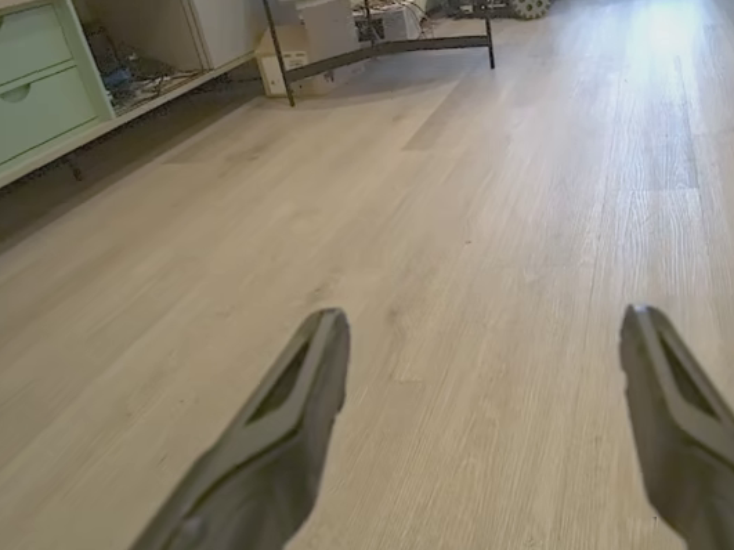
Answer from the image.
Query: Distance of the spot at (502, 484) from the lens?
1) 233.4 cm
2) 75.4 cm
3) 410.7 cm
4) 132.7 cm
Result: 2
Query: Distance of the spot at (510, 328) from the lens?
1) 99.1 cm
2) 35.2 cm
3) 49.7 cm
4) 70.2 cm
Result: 1
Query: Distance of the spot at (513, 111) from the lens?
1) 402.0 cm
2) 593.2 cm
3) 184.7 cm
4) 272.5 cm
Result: 3
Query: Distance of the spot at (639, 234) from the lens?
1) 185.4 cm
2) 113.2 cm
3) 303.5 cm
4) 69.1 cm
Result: 2
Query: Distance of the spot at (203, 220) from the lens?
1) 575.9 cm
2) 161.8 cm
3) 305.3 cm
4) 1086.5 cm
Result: 2
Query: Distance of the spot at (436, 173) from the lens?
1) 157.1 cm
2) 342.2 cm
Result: 1
